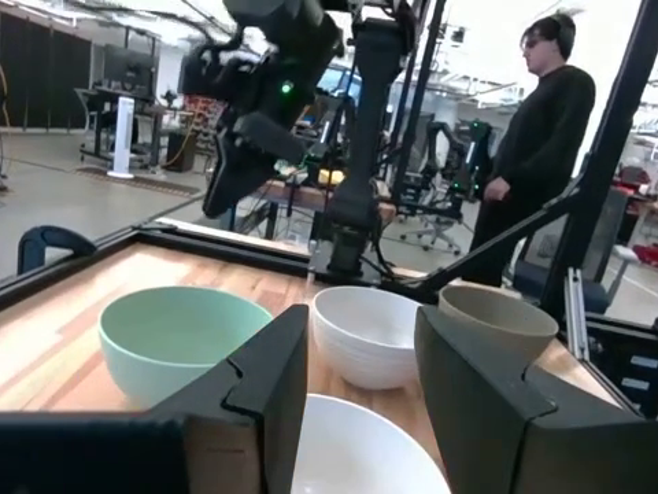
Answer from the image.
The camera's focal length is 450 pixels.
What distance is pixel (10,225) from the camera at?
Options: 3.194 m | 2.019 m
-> 3.194 m
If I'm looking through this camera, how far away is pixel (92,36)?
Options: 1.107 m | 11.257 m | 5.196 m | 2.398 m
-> 5.196 m
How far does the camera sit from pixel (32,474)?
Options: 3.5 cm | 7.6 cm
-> 3.5 cm
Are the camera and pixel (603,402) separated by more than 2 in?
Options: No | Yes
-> Yes
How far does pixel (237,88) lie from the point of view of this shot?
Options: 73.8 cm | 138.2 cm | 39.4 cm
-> 39.4 cm
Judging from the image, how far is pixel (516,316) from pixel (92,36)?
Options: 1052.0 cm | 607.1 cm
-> 607.1 cm
